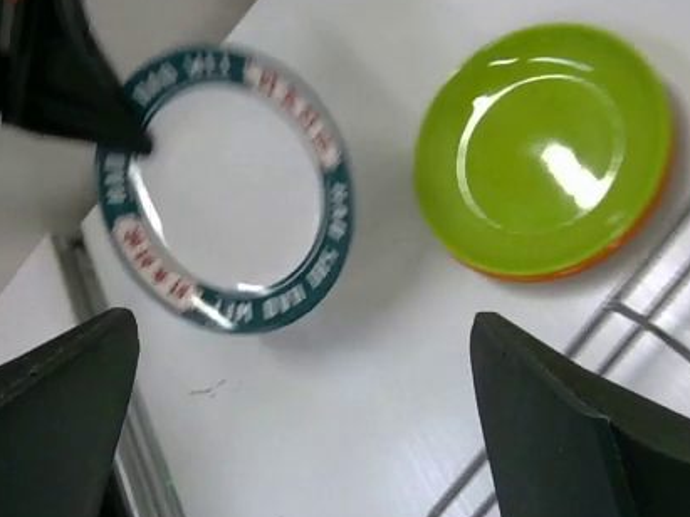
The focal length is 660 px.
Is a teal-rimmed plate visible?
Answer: yep
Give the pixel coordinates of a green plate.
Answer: (x=548, y=145)
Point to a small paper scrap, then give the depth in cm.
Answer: This image doesn't seem to have a small paper scrap in it.
